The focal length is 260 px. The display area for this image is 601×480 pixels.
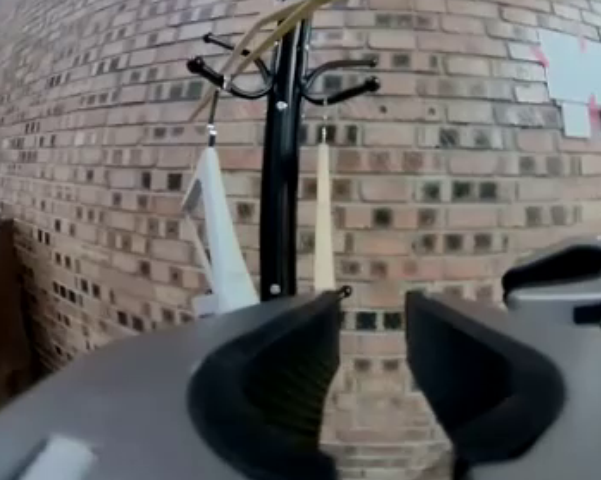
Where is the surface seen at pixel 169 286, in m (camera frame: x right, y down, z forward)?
(-0.350, 0.132, 0.721)

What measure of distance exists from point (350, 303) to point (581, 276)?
0.47m

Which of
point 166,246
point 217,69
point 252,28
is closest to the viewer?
point 252,28

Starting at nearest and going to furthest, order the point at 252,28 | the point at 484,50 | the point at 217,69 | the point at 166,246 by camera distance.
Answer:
the point at 252,28, the point at 484,50, the point at 217,69, the point at 166,246

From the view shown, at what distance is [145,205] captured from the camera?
70.3 centimetres

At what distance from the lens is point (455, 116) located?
452 millimetres

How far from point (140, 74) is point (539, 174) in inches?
44.12

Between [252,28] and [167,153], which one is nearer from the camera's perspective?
[252,28]

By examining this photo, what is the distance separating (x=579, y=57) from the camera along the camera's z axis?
0.31 m

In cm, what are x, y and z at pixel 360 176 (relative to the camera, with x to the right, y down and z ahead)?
(12.6, -13.4, 53.5)

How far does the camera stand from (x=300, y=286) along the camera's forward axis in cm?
61.6

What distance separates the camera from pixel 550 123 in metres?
0.38

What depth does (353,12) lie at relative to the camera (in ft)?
1.53

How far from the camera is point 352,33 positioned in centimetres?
47.8

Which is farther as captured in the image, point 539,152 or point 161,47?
point 161,47

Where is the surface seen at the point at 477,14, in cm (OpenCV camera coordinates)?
(41.2, -54.6, 37.7)

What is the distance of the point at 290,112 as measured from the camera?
32.5 cm

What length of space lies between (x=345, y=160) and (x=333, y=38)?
305mm

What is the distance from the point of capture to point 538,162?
16.33 inches

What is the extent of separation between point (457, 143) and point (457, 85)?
0.14m

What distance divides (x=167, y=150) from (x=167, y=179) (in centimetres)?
7.6

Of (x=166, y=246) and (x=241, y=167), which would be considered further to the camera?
(x=166, y=246)

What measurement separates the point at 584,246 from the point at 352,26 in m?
0.64
